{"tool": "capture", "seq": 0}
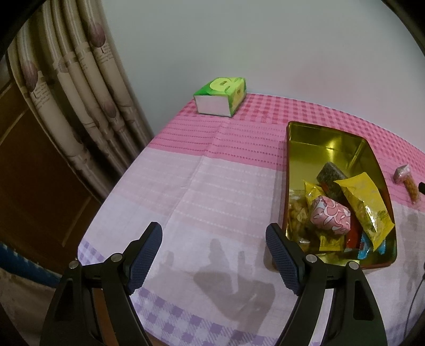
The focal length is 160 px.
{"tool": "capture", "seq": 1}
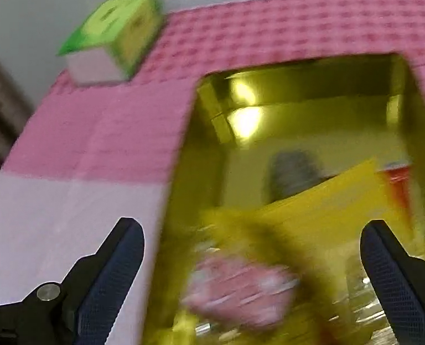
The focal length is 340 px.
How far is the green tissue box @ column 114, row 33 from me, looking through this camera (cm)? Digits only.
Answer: 36.1
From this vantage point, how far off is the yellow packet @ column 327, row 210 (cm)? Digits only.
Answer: 16.1
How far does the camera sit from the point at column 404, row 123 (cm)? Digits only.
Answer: 24.0
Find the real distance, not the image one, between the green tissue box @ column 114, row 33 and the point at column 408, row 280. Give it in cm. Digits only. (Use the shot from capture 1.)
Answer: 38.1
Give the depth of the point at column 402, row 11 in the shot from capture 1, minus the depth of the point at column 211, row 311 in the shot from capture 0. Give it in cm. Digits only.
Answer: 17.7
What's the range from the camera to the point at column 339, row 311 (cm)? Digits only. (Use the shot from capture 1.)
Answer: 13.0
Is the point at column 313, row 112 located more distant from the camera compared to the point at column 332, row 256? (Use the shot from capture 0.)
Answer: Yes
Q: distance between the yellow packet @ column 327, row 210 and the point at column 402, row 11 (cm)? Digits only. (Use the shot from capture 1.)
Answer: 30.7
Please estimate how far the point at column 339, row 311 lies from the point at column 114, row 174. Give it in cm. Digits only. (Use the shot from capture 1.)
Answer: 24.2
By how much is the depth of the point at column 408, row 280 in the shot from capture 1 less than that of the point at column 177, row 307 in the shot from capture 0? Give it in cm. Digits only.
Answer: 7.6
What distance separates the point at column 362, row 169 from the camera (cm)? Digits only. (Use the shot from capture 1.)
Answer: 17.4
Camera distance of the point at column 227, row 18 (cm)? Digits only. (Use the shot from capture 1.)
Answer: 41.3
